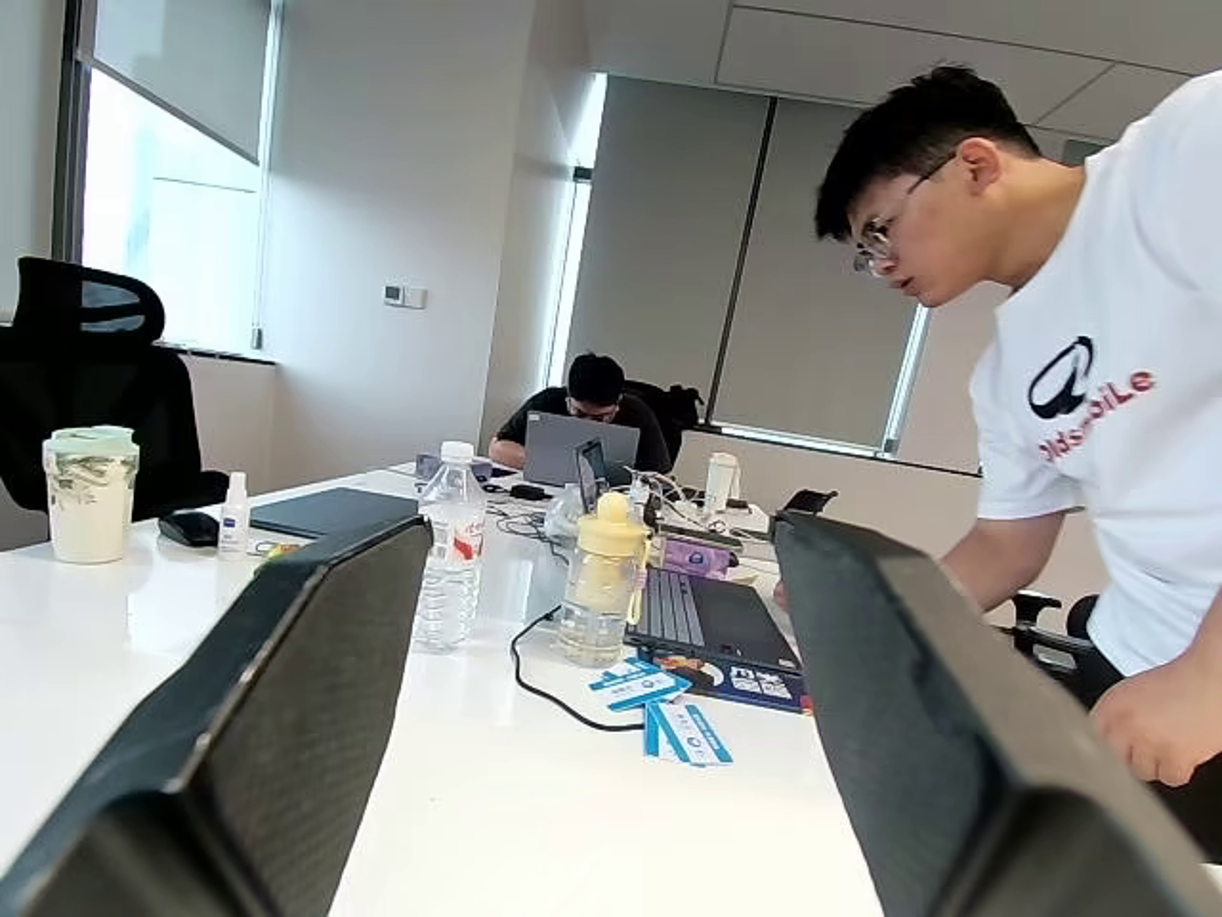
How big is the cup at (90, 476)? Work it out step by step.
Physical span ≈ 15.7 cm
Endpoints: (90, 428), (90, 562)
Apparent span = 562 - 428 = 134 px
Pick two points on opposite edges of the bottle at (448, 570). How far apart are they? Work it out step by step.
Physical span ≈ 21.7 cm
Endpoints: (444, 651), (456, 441)
Apparent span = √((456 - 444)² + (651 - 441)²) = 210 px
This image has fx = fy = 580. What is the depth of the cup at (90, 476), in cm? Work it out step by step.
Depth = focal length · physical span / apparent span = 580 · 15.7 / 134 = 68.0 cm
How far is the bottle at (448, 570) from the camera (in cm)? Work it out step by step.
Depth = focal length · physical span / apparent span = 580 · 21.7 / 210 = 59.9 cm
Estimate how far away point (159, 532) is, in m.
0.843
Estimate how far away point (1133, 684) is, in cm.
53.4
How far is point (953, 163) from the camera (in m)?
0.676
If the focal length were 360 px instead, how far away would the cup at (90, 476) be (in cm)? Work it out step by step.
Depth = focal length · physical span / apparent span = 360 · 15.7 / 134 = 42.2 cm
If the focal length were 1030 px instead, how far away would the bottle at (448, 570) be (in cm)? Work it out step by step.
Depth = focal length · physical span / apparent span = 1030 · 21.7 / 210 = 106.4 cm
